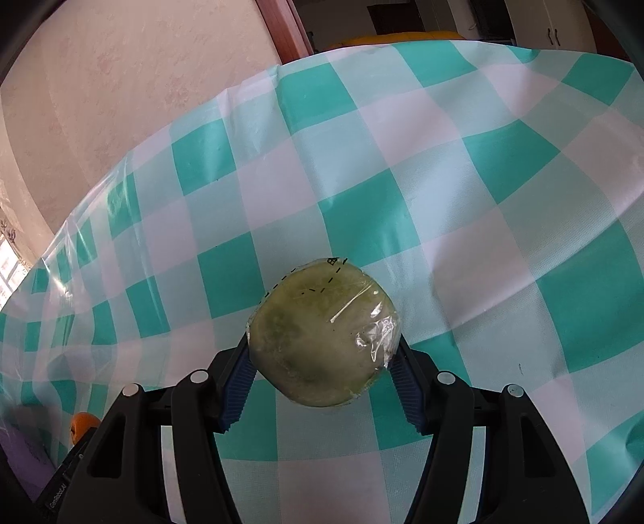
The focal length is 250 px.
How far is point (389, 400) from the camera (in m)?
0.118
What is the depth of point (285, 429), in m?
0.122
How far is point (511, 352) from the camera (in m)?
0.099
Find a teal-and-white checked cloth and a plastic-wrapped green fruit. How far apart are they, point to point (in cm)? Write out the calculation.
Teal-and-white checked cloth: pixel (479, 177), depth: about 13.0 cm
Plastic-wrapped green fruit: pixel (325, 331), depth: about 8.8 cm
Gap in the image plane: about 12.9 cm
Depth gap = 13.0 - 8.8 = 4.2 cm
Total distance = sqrt(gap in the image plane^2 + depth gap^2) = sqrt(12.9^2 + 4.2^2) = 13.6 cm
